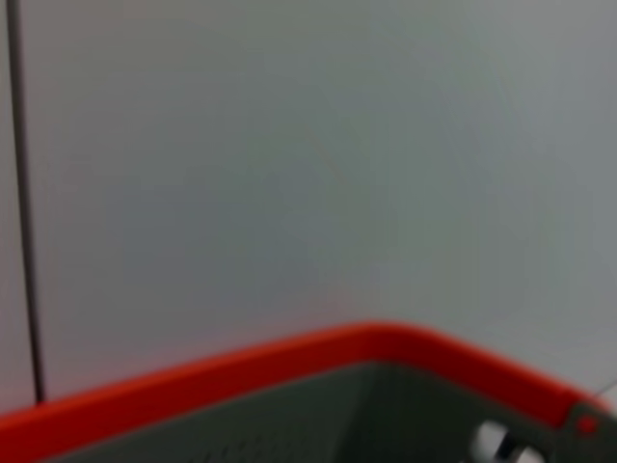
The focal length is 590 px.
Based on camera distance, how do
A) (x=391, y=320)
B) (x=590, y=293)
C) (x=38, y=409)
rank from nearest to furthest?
(x=38, y=409), (x=391, y=320), (x=590, y=293)

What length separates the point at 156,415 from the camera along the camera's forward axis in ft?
0.94

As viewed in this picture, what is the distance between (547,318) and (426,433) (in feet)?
0.84

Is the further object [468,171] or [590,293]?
[590,293]

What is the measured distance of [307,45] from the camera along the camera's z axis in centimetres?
30.1

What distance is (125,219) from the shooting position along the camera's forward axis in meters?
0.27

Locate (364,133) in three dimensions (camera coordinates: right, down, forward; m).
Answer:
(0.037, -0.060, 0.343)

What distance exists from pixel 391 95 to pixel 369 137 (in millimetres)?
28

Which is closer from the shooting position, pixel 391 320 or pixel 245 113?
pixel 245 113

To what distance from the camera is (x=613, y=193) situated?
0.59 m

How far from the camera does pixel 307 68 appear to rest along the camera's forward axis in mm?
305

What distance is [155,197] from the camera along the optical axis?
0.27 m

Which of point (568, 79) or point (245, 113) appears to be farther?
point (568, 79)

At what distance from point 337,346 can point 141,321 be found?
0.404 ft

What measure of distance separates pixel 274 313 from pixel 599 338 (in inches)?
18.64

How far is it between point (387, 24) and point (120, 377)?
0.24 metres

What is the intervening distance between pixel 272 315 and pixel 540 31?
28.9 cm

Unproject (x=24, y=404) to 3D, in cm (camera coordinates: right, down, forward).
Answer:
(-12.2, 7.4, 26.0)

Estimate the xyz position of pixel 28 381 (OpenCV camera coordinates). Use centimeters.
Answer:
(-11.9, 6.4, 25.9)

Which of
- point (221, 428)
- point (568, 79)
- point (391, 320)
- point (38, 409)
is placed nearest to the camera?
point (38, 409)

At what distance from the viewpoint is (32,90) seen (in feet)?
0.75

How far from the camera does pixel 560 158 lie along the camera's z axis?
498 mm

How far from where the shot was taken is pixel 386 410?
370mm
